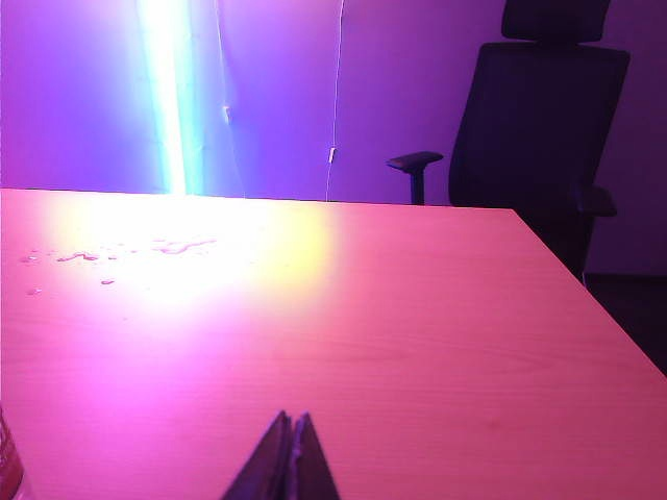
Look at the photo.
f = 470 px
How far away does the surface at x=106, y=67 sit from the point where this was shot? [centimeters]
169.5
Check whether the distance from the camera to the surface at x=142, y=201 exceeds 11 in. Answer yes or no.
Yes.
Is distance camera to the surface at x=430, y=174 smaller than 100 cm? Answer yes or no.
No.
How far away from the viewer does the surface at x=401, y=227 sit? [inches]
25.6
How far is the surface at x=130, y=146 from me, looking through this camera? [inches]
71.6
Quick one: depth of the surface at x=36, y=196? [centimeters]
69.7
